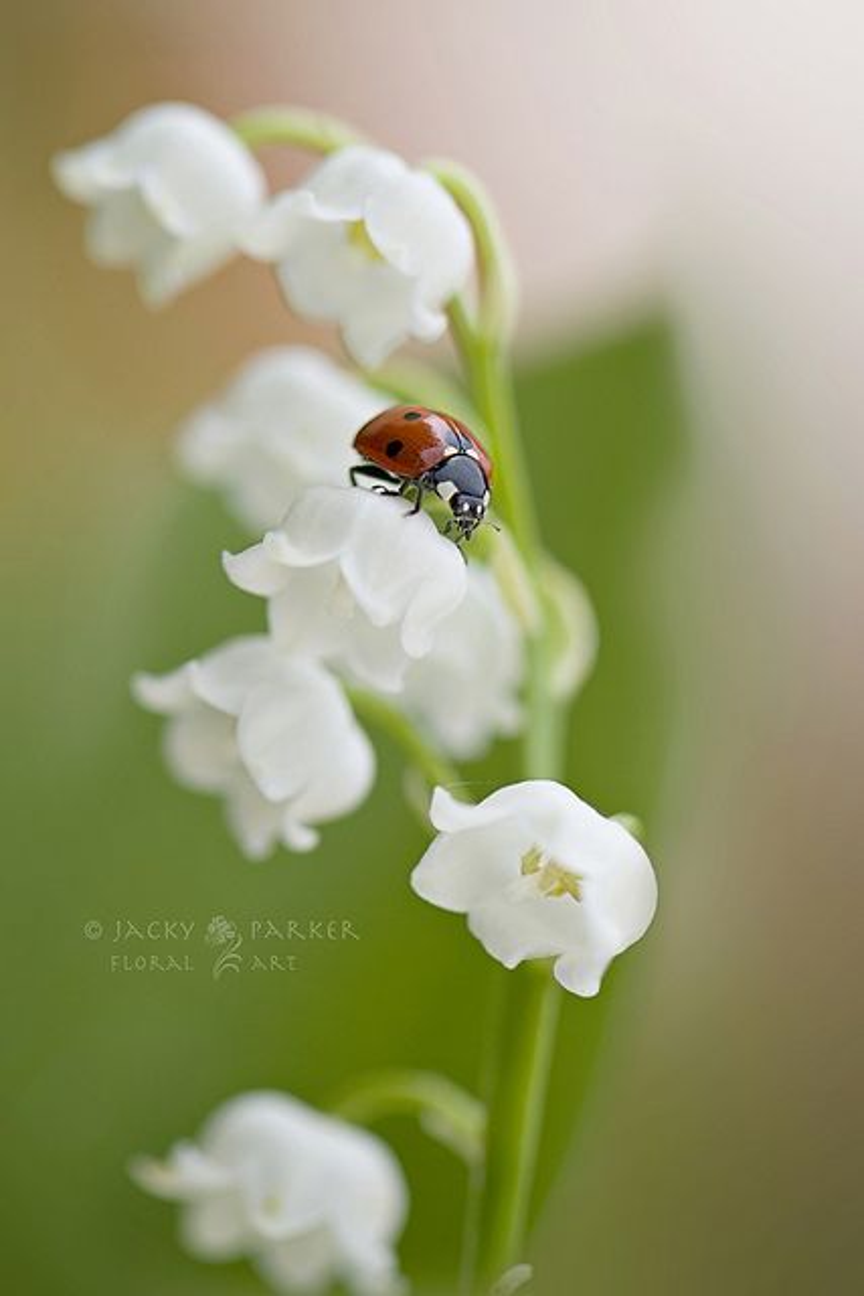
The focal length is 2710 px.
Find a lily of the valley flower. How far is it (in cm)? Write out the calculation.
Pixel: (288, 1195)
Opposite edges: (138, 1159), (397, 1236)
Span in the image = √((397 - 138)² + (1236 - 1159)²) = 270 px
Real span ≈ 1.2 cm
Depth = focal length × real span / span in the image = 2710 × 1.2 / 270 = 12.0 cm
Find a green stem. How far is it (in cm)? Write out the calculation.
Pixel: (539, 760)
Opposite edges: (466, 209), (514, 1262)
Span in the image = √((514 - 466)² + (1262 - 209)²) = 1054 px
Real span ≈ 3.9 cm
Depth = focal length × real span / span in the image = 2710 × 3.9 / 1054 = 10.0 cm
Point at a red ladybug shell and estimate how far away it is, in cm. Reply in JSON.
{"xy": [417, 440], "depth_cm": 9.4}
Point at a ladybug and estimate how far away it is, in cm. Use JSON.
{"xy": [427, 462], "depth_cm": 9.3}
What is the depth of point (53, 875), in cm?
14.0
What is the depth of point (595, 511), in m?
0.14
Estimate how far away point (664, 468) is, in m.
0.14
